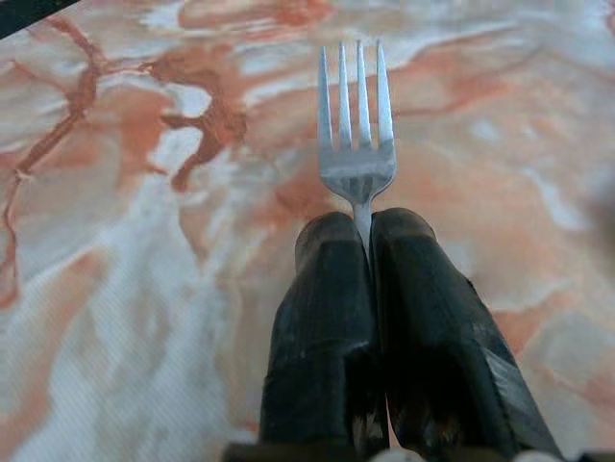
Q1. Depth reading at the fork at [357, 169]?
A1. 11.8 cm.

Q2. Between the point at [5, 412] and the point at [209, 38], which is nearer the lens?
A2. The point at [5, 412].

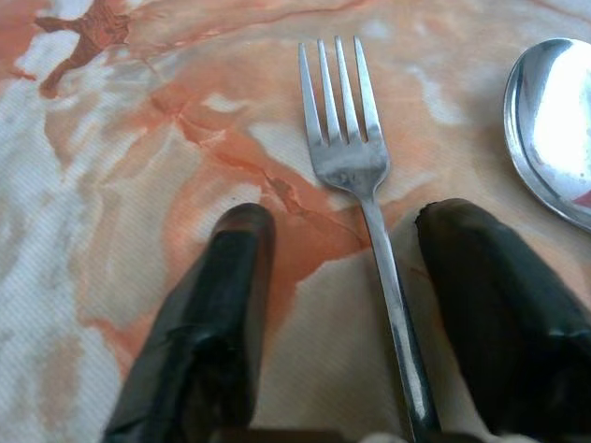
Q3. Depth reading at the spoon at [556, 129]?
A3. 10.3 cm.

